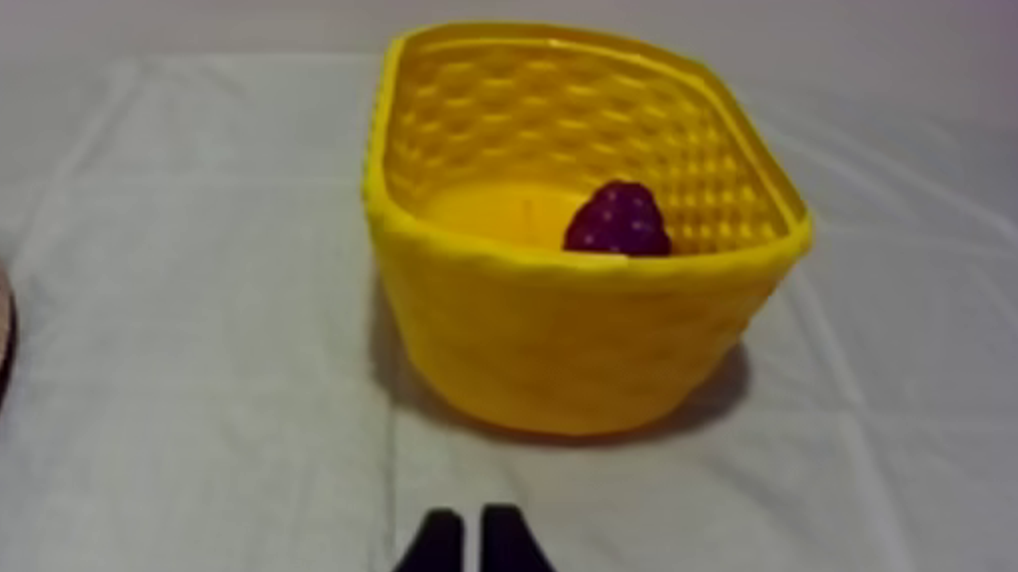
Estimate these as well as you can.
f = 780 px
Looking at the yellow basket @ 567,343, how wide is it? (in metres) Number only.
0.156
